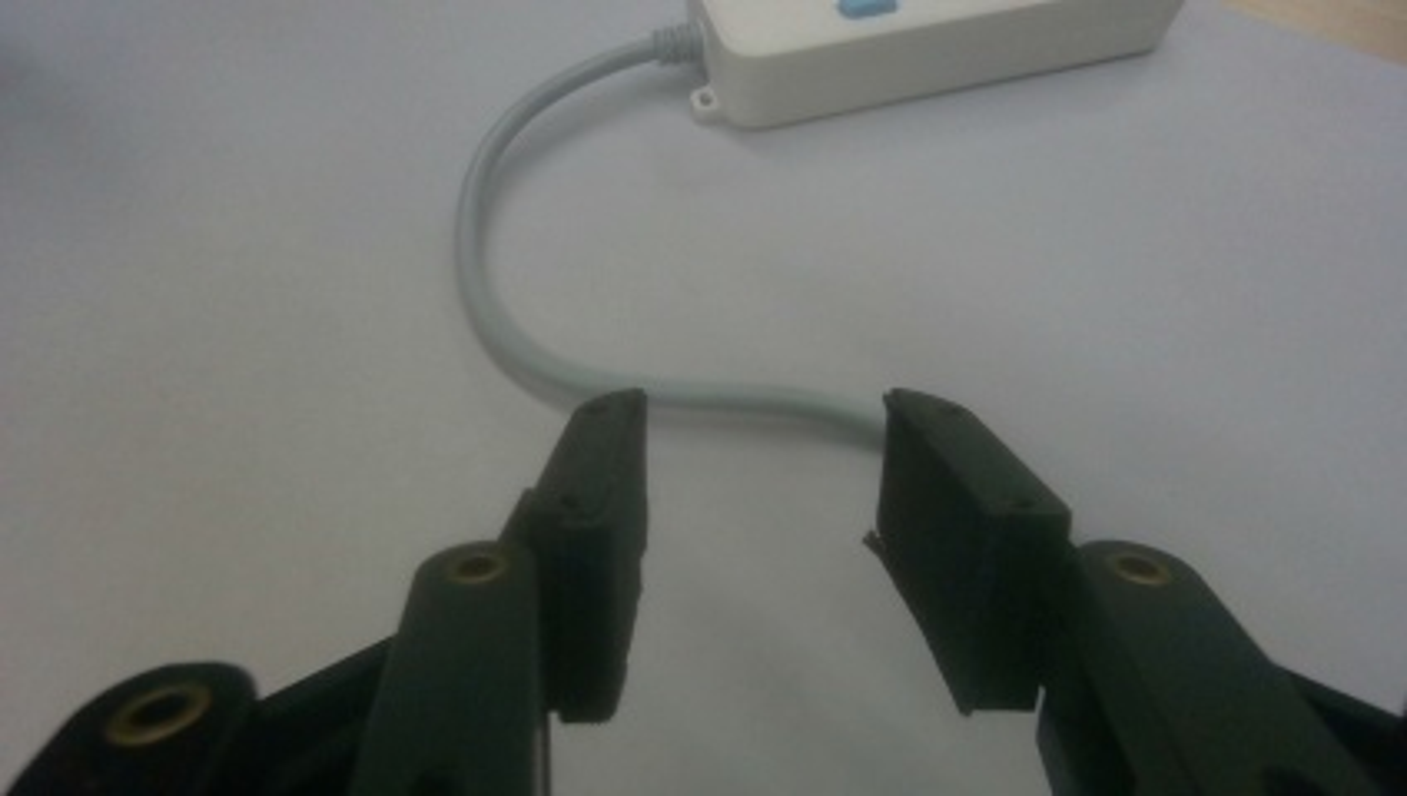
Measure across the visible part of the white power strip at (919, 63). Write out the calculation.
Actual size ≈ 14.0 cm
Endpoints: (705, 63), (1093, 63)
Size in the image = 1093 - 705 = 388 px
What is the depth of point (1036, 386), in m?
0.190
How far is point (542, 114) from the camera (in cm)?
25.7
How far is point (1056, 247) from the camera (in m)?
0.215
